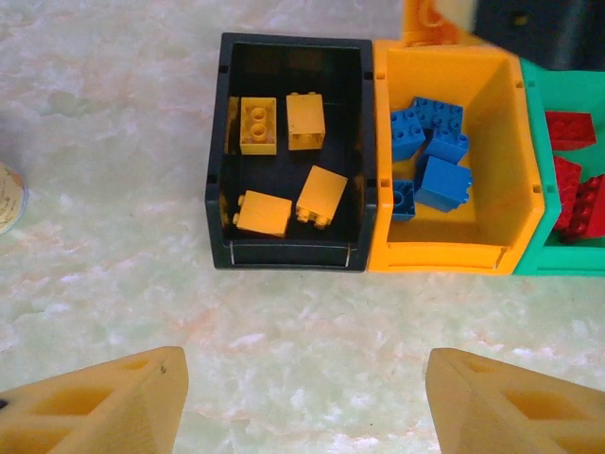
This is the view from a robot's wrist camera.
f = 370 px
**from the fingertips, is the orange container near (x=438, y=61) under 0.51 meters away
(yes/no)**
Yes.

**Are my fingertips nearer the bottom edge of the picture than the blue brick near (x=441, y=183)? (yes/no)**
Yes.

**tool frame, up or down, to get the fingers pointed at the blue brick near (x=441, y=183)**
Down.

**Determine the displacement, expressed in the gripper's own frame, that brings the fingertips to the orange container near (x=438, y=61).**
0.105 meters to the right; 0.043 meters up; 0.264 meters forward.

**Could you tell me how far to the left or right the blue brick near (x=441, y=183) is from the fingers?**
0.113 meters to the right.

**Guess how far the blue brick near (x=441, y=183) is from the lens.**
0.314 meters.

